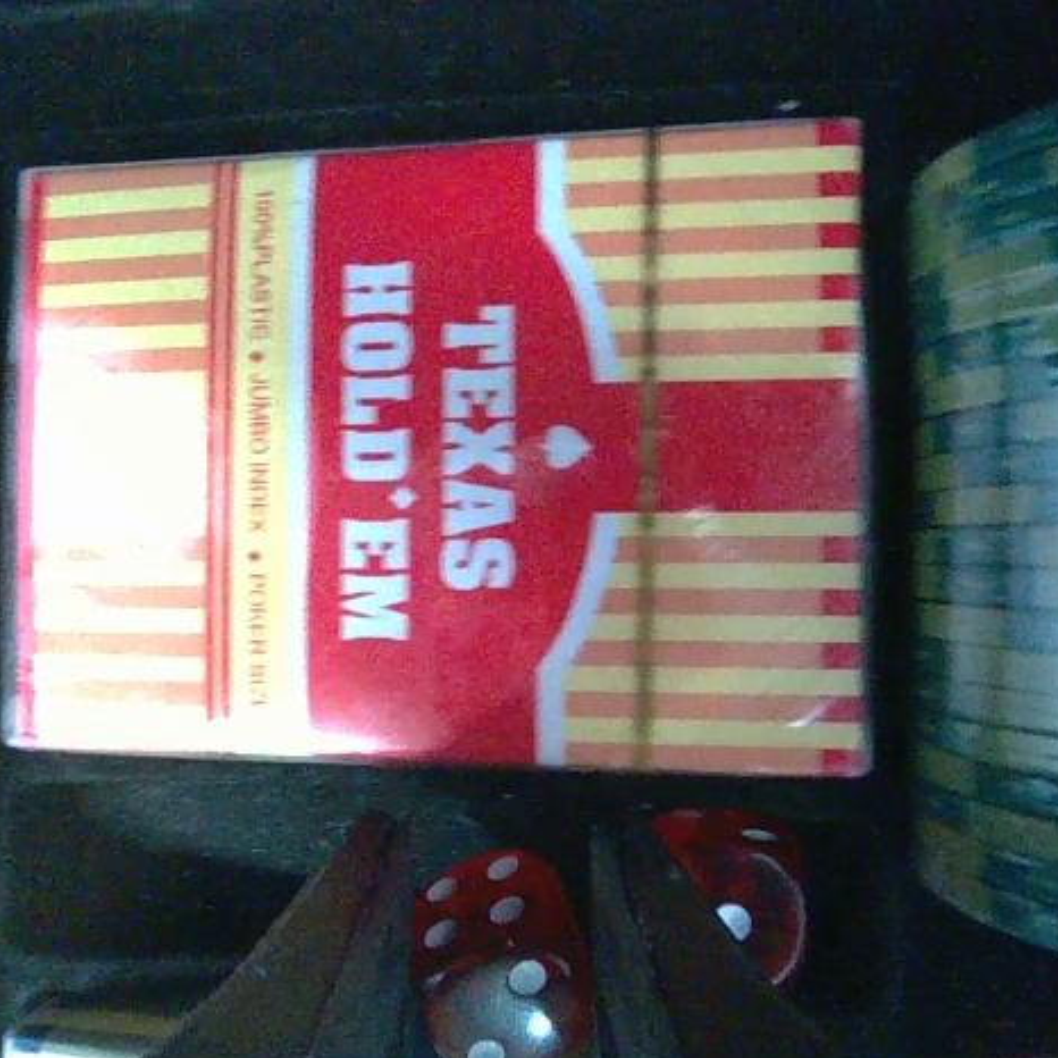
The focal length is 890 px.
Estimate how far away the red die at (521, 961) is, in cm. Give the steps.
Physical size ≈ 1.7 cm
Endpoints: (422, 993), (585, 942)
Size in the image = √((585 − 422)² + (993 − 942)²) = 171 px
Depth = focal length × physical size / size in the image = 890 × 1.7 / 171 = 8.8 cm
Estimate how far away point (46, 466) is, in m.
0.097
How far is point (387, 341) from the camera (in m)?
0.092
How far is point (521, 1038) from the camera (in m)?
0.084
